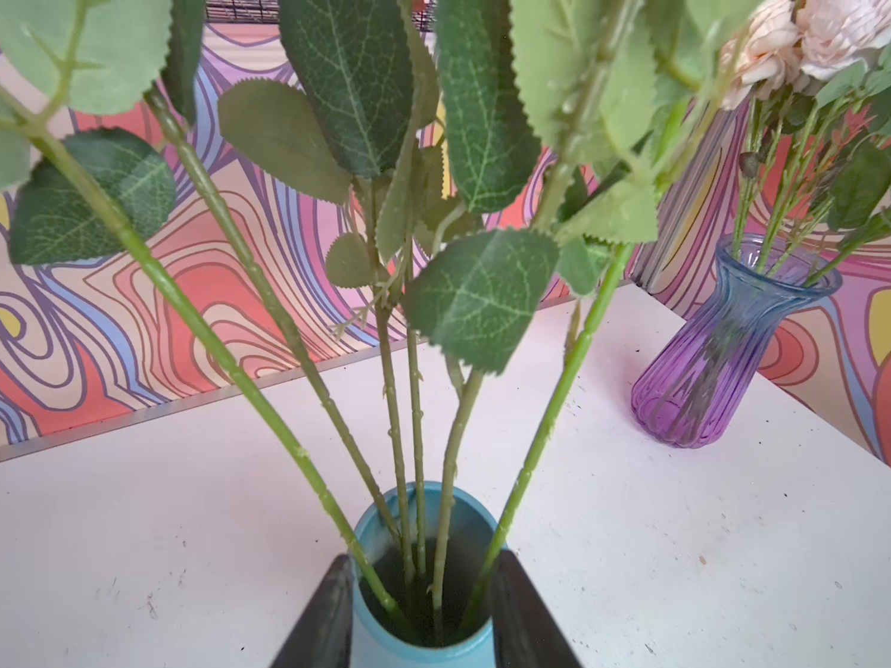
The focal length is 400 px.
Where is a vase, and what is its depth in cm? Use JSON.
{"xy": [687, 393], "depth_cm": 45.5}
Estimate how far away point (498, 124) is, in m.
0.088
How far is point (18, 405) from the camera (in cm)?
44.4
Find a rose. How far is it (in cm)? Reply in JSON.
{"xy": [767, 61], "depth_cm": 32.5}
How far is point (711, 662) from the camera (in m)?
0.336
